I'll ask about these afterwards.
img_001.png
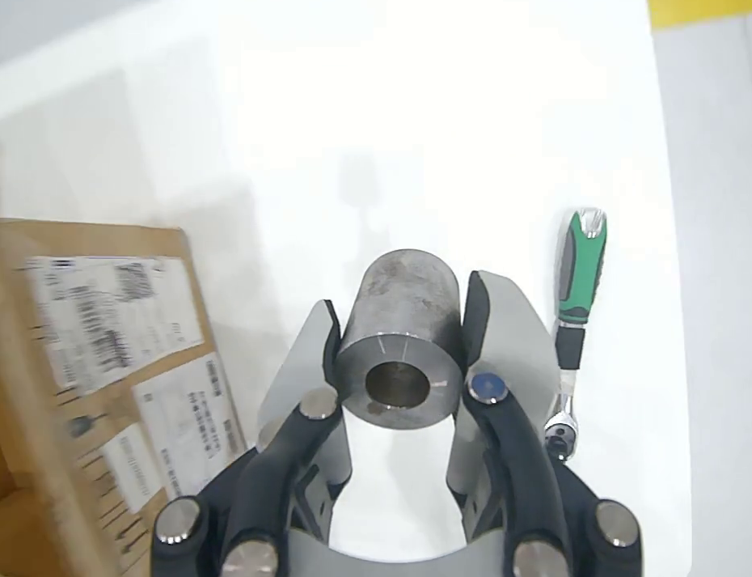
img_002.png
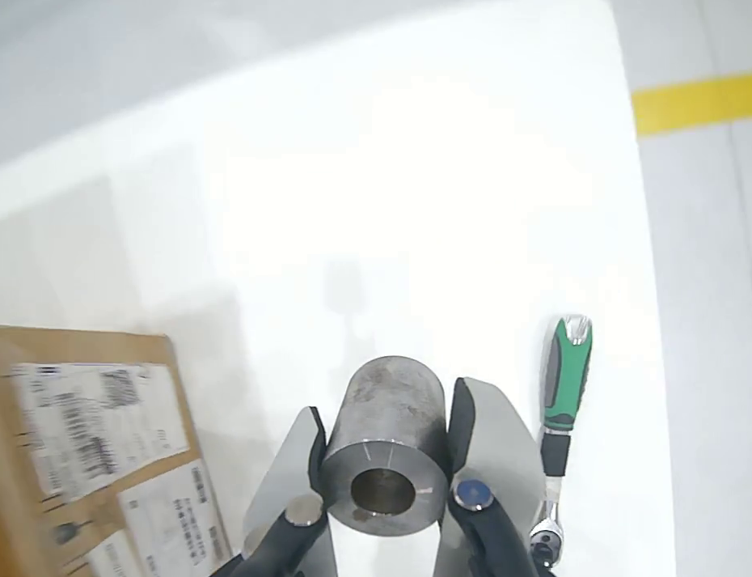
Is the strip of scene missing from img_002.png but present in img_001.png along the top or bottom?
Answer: bottom
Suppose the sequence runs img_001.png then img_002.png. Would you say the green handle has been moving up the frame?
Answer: no
